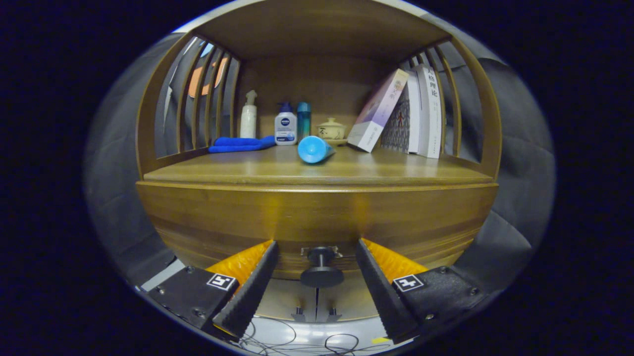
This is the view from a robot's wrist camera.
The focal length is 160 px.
What's the range from the camera to the white-and-blue bottle seen at column 286, row 127?
1. 0.40 m
2. 0.18 m
-> 1
How far back from the lens is the blue cloth seen at column 240, row 144?
1. 0.61 m
2. 0.31 m
-> 2
The small lidded cup seen at column 331, row 129 is how far from the camera?
1. 0.70 m
2. 0.36 m
-> 2
What's the length of the vector from the blue cylinder seen at column 314, row 149 to the small lidded cup seen at column 331, row 129?
1. 0.51 m
2. 0.23 m
-> 2
What's the distance to the teal bottle seen at column 303, row 118 from the camera position?
1. 0.41 m
2. 0.21 m
-> 1
